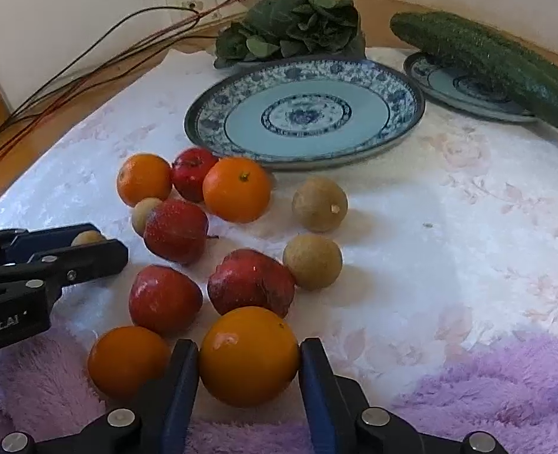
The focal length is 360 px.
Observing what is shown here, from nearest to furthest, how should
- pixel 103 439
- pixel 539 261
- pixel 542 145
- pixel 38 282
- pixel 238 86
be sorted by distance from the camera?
1. pixel 103 439
2. pixel 38 282
3. pixel 539 261
4. pixel 542 145
5. pixel 238 86

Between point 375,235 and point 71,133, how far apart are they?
33.6cm

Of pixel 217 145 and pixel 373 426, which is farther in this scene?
pixel 217 145

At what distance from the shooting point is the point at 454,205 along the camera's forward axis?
182 mm

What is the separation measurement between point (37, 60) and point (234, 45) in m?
0.397

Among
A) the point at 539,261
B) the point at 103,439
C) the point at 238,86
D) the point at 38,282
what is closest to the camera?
the point at 103,439

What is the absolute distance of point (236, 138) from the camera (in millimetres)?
250

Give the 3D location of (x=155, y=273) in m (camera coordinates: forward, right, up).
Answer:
(0.143, -0.051, -0.019)

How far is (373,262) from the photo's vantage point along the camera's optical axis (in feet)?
0.536

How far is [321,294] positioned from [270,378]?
2.37 inches

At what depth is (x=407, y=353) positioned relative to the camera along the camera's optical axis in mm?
130

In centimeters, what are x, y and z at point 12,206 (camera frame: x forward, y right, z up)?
(25.9, -23.7, 2.3)

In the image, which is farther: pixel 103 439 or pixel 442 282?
pixel 442 282

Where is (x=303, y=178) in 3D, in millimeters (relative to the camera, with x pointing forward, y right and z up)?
(213, 15, 29)

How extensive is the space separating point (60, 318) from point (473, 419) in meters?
0.198

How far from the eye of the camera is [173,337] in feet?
0.465

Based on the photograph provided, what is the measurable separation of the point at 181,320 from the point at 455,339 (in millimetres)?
112

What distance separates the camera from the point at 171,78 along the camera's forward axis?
393mm

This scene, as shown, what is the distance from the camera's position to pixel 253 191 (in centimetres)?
18.0

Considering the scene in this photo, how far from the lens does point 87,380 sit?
11.2 cm

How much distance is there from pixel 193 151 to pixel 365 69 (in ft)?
0.584

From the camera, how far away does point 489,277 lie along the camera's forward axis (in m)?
0.147

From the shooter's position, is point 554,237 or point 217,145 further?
point 217,145
